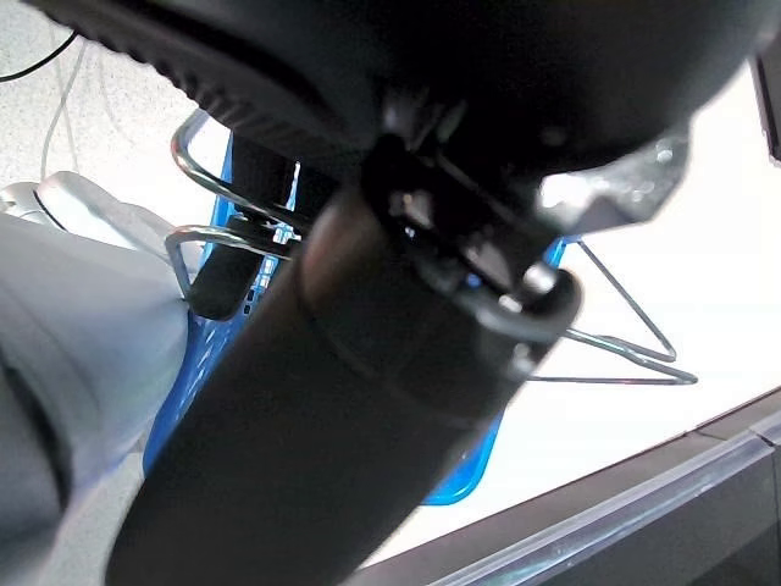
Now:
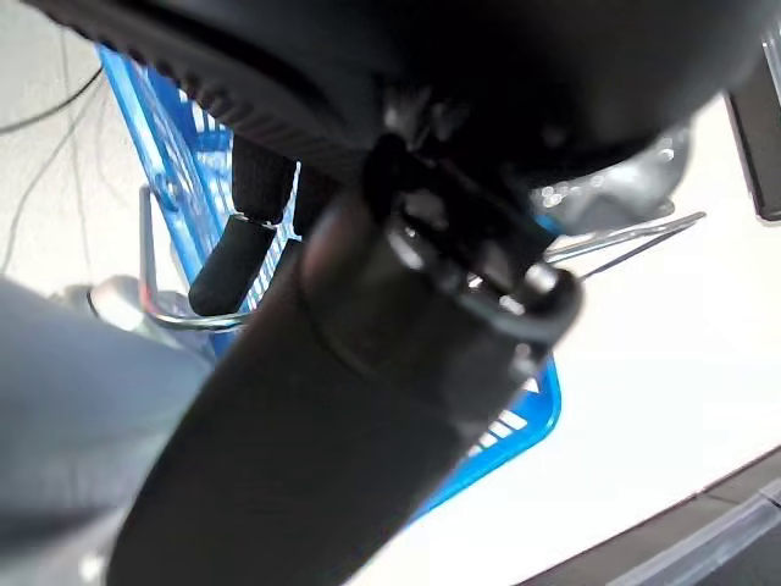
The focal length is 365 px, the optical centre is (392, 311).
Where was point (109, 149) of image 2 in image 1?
[96, 90]
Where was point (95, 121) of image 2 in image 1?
[81, 62]
